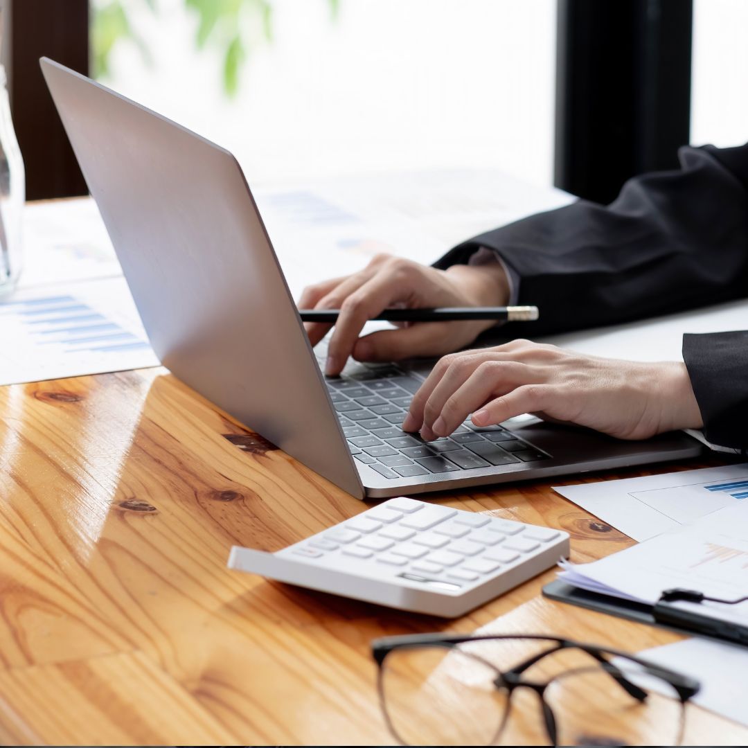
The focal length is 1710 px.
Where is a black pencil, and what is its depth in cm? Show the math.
Position in the image: (433, 314)
Opposite edges: (300, 316), (539, 314)
Apparent size = √((539 − 300)² + (316 − 314)²) = 239 px
True size ≈ 14.6 cm
Distance from the camera = focal length × true size ÷ apparent size = 1710 × 14.6 ÷ 239 = 104.5 cm
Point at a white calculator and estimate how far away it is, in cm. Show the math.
Position in the image: (413, 557)
Opposite edges: (228, 563), (566, 551)
Apparent size = √((566 − 228)² + (563 − 551)²) = 338 px
True size ≈ 14.8 cm
Distance from the camera = focal length × true size ÷ apparent size = 1710 × 14.8 ÷ 338 = 74.9 cm
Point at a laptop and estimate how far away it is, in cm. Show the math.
Position in the image: (261, 323)
Opposite edges: (41, 63), (512, 480)
Apparent size = √((512 − 41)² + (480 − 63)²) = 629 px
True size ≈ 32.8 cm
Distance from the camera = focal length × true size ÷ apparent size = 1710 × 32.8 ÷ 629 = 89.2 cm
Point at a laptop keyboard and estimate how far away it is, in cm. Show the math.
Position in the image: (404, 450)
Opposite edges: (330, 396), (546, 459)
Apparent size = √((546 − 330)² + (459 − 396)²) = 225 px
True size ≈ 11.8 cm
Distance from the camera = focal length × true size ÷ apparent size = 1710 × 11.8 ÷ 225 = 89.7 cm
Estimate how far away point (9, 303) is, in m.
1.182
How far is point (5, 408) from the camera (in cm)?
97.3
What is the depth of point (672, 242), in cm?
117.2
